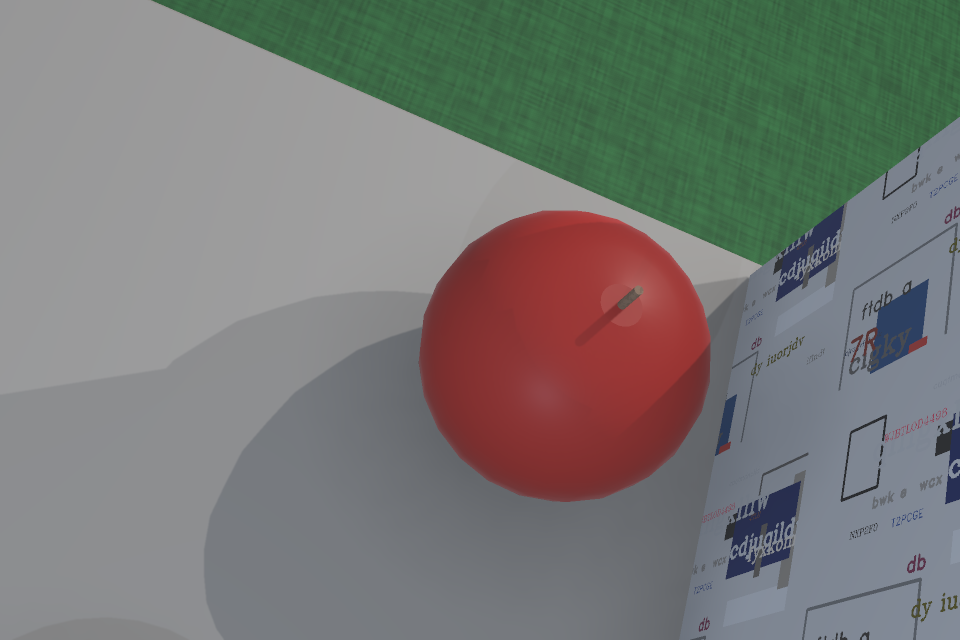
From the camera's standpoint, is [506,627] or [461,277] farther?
[506,627]

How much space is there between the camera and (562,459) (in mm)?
312

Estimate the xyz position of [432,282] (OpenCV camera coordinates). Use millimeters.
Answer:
(-15, -12, 384)

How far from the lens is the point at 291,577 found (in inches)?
13.16

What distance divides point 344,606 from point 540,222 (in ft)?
0.398

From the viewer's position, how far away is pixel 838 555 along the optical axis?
30.0cm

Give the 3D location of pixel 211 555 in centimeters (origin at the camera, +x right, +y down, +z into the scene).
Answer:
(-7.4, 6.5, 32.9)

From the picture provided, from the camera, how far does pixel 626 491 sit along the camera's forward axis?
1.243 ft

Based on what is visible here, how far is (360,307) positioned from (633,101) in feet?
3.107

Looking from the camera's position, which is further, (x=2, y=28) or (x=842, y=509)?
(x=2, y=28)

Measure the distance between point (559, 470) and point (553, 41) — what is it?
39.64 inches

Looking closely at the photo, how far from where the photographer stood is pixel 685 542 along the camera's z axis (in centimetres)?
37.9

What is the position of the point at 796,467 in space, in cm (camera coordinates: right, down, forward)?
(9.0, 4.2, 33.8)

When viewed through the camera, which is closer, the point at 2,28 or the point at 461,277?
the point at 461,277

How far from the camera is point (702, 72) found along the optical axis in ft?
4.320

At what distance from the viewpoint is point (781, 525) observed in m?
0.333

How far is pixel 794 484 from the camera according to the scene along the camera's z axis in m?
0.336

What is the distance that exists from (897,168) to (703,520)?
12.5 cm

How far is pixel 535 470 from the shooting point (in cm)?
31.7

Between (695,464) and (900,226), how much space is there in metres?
0.104

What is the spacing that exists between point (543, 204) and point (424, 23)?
852 millimetres
